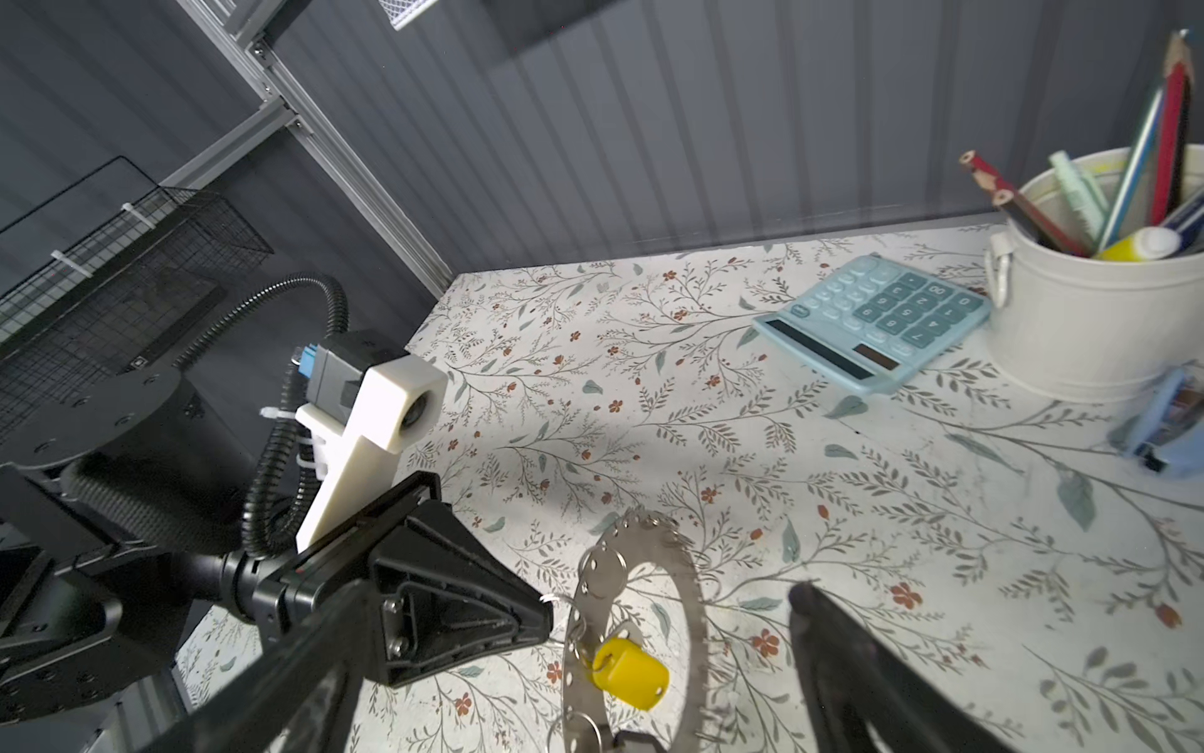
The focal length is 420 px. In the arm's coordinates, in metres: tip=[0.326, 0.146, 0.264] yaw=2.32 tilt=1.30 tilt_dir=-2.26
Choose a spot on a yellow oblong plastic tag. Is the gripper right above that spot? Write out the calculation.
Yellow oblong plastic tag: at (629, 666)
Where the gripper would land: (761, 747)
Error right in the image ≈ -0.030 m
Error up in the image ≈ 0.015 m
Image right, in the arm's axes = (cos(yaw), sin(yaw)) = (cos(2.32), sin(2.32)) = (-0.681, 0.732)
Image up, in the arm's axes = (-sin(yaw), cos(yaw)) = (-0.732, -0.681)
Move = error right * image right + error up * image up = -0.030 * (-0.681, 0.732) + 0.015 * (-0.732, -0.681) = (0.009, -0.032) m
New position = tip + move = (0.326, 0.146) + (0.009, -0.032) = (0.335, 0.114) m
Distance to move = sqrt(0.009^2 + (-0.032)^2) = 0.033 m
Lined up (within 0.02 m)? 0.033 >= 0.02, so no
